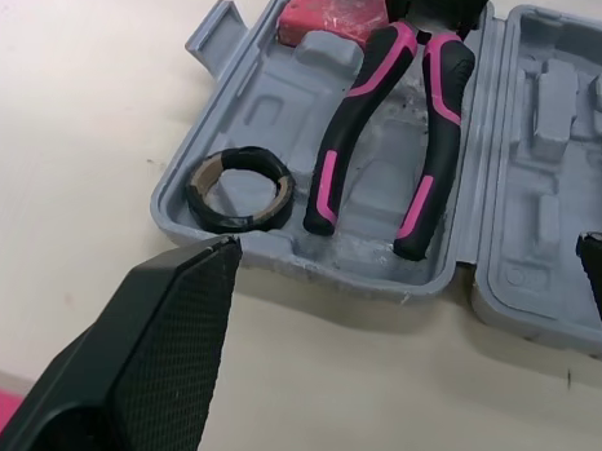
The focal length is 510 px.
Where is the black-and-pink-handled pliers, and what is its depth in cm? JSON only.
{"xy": [392, 45], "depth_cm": 22.0}
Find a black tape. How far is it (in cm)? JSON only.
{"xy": [253, 159], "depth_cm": 21.4}
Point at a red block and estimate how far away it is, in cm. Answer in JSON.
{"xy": [340, 0], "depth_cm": 27.4}
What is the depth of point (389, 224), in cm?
21.3
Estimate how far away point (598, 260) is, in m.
0.095
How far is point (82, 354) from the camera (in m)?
0.060
